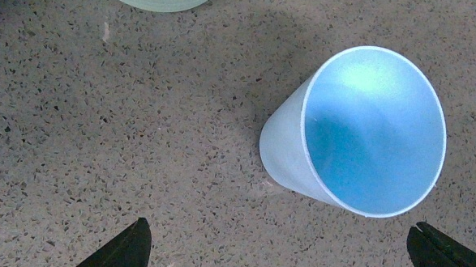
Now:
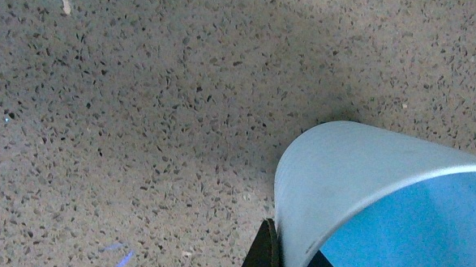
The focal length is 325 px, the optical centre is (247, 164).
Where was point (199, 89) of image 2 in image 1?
[235, 97]
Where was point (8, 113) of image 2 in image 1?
[103, 118]
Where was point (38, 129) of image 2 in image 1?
[124, 129]
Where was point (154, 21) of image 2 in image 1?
[202, 52]
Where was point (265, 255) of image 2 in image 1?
on the gripper
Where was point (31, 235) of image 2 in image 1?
[120, 208]
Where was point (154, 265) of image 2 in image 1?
[211, 228]
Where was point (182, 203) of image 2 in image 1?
[228, 179]
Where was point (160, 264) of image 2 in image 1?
[216, 226]
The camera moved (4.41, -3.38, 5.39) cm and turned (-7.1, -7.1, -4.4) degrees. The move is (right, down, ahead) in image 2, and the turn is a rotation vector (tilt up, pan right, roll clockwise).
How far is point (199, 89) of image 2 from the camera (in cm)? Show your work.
In image 1: (235, 97)
Lens distortion: small
Corrected for the turn = (235, 97) rotated by (7.1, 7.1, 4.4) degrees = (283, 54)
Shift in x = 283 - 199 = 84 px
Pixels from centre = 283 - 247 = 36 px
Depth = (focal length * move right - pixels from centre * move ahead) / shift = (325 * 4.41 - 36 * 5.39) / 84 = (1433.25 - 194.04) / 84 = 1239.21 / 84 = 14.8 cm
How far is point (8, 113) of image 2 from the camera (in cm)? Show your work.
In image 1: (103, 118)
Lens distortion: small
Corrected for the turn = (103, 118) rotated by (7.1, 7.1, 4.4) degrees = (151, 70)
Shift in x = 151 - 8 = 143 px
Pixels from centre = 151 - 247 = -96 px
Depth = (focal length * move right - pixels from centre * move ahead) / shift = (325 * 4.41 - (-96) * 5.39) / 143 = (1433.25 - (-517.44)) / 143 = 1950.69 / 143 = 13.6 cm
